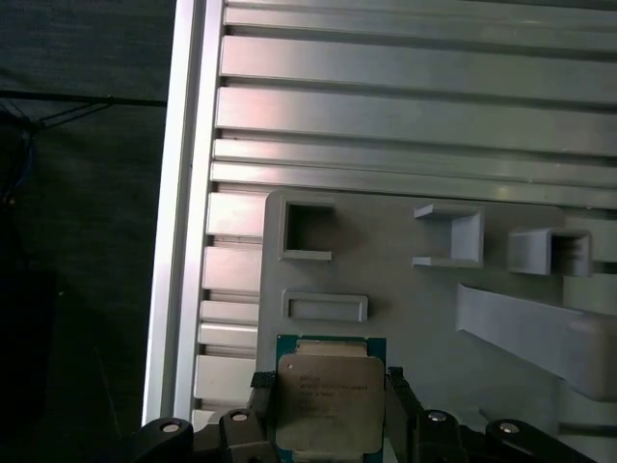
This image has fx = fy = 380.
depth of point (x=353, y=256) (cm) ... 27.5
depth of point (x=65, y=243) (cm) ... 113.9
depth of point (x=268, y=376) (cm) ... 15.0
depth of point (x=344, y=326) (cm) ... 27.2
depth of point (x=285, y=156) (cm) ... 28.5
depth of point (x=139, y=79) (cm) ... 118.0
